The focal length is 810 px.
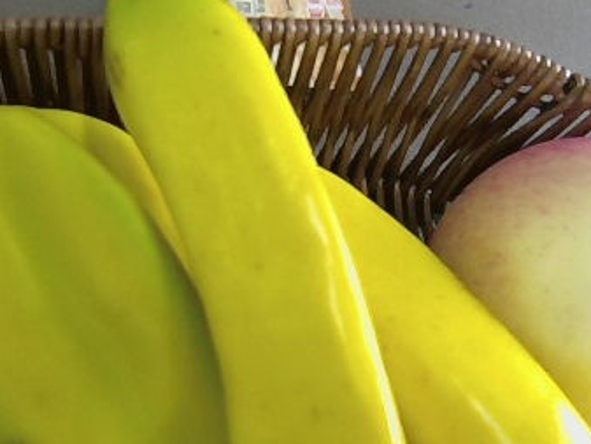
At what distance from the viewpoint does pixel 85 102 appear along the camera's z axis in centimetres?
18.9

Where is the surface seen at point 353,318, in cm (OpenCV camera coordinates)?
(0.9, 1.5, 12.2)

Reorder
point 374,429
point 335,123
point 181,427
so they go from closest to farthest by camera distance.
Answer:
point 374,429 < point 181,427 < point 335,123

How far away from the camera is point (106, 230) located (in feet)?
0.478

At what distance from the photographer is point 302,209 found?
0.126 meters

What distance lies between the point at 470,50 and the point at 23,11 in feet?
0.399

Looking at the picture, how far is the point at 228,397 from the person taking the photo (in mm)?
125

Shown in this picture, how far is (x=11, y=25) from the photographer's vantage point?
177mm

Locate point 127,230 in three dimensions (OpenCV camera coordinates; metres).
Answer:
(-0.031, 0.002, 0.146)

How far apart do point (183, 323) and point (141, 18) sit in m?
0.053

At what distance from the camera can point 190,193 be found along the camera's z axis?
13.0cm

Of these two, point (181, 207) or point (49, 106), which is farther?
point (49, 106)

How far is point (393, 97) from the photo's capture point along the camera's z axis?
8.87 inches

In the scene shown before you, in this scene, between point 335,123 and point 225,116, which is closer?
point 225,116

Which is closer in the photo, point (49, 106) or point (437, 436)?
point (437, 436)

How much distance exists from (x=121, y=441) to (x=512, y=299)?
0.301ft

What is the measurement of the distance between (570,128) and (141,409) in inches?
6.04

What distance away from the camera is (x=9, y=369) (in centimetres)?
14.1

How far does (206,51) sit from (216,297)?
0.041 metres

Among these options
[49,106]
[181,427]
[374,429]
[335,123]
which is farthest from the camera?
[335,123]

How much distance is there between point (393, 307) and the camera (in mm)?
158

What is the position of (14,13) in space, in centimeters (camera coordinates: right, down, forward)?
(-7.7, -5.7, 22.2)

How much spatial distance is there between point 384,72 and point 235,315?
0.112 meters
